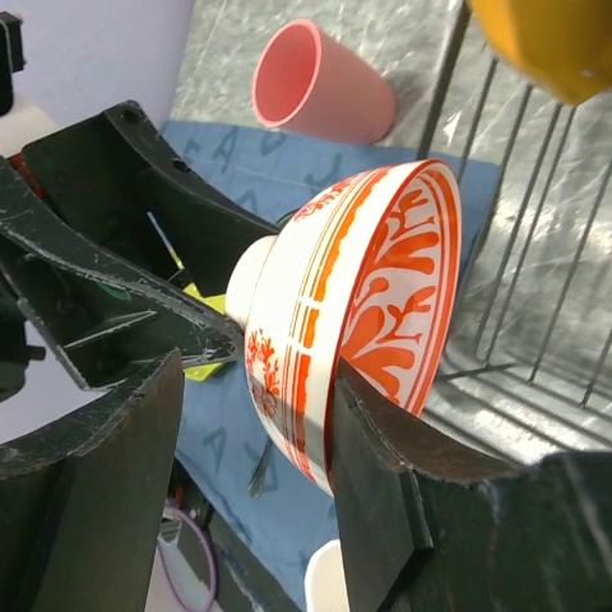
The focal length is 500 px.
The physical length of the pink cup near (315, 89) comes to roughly 0.11 m.
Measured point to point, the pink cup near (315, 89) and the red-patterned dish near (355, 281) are 0.27 m apart.
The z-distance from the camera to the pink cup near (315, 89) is 0.35 m.
